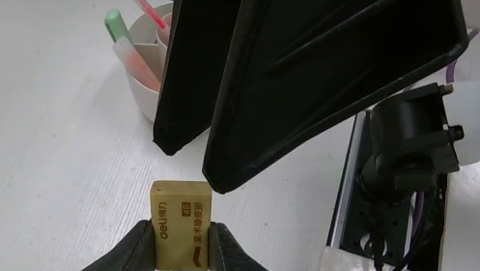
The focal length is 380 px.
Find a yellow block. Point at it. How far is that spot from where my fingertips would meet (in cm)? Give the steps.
Where the fingertips would meet: pixel (183, 229), depth ≈ 14.9 cm
Yellow block: pixel (181, 225), depth ≈ 13.6 cm
Ahead = object depth - fingertip depth = 13.6 - 14.9 = -1.3 cm
Right of the fingertips ≈ -0.1 cm
Down from the fingertips ≈ -0.3 cm
Distance = √(ahead² + right² + down²) = √((-1.3)² + (-0.1)² + (-0.3)²) = 1.3 cm
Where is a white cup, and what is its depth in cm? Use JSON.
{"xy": [141, 96], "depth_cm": 44.7}
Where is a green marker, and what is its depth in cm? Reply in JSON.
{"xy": [114, 23], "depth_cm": 40.1}
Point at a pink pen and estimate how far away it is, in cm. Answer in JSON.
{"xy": [146, 6], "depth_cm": 39.1}
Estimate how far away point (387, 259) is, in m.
0.43
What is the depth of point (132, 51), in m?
0.41
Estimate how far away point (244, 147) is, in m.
0.11
